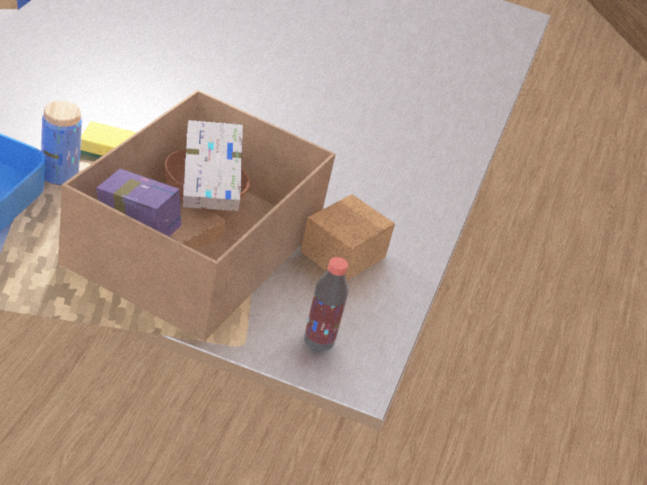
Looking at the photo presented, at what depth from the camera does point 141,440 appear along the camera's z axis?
104.55 inches

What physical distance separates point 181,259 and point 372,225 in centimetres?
41.2

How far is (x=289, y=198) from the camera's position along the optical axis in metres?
1.959

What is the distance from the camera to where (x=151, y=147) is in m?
2.084

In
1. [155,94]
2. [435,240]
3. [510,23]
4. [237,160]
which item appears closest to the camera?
[237,160]

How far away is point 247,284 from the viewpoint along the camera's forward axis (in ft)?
6.435

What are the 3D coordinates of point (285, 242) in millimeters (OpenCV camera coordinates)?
(-67, -1, 2045)

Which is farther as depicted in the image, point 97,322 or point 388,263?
point 388,263

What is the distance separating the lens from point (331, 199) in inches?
88.97

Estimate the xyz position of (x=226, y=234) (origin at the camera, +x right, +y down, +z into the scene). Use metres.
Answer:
(-0.177, -0.016, 2.111)

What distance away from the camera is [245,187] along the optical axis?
211.0cm

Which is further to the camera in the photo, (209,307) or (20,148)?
(20,148)

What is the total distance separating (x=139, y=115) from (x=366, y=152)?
47.6cm

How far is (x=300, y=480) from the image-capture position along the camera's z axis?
8.692 feet

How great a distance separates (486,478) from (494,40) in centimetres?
108.9

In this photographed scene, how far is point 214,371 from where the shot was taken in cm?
286.6

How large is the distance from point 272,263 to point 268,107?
552 mm
